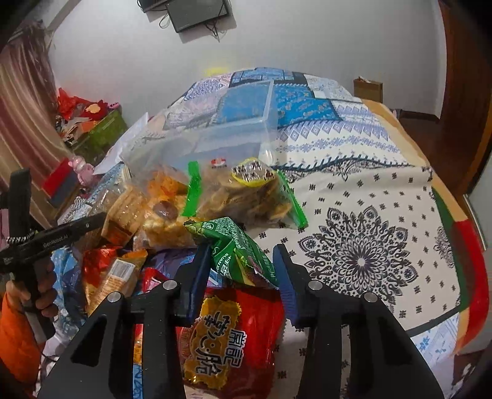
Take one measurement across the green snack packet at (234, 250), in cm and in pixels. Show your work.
Real size ≈ 2.9 cm
Edge pixels: (214, 267), (250, 238)
Apparent size = √((250 - 214)² + (267 - 238)²) = 46 px
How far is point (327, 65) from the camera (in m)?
1.000
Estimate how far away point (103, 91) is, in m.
1.202
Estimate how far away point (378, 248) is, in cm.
12.0
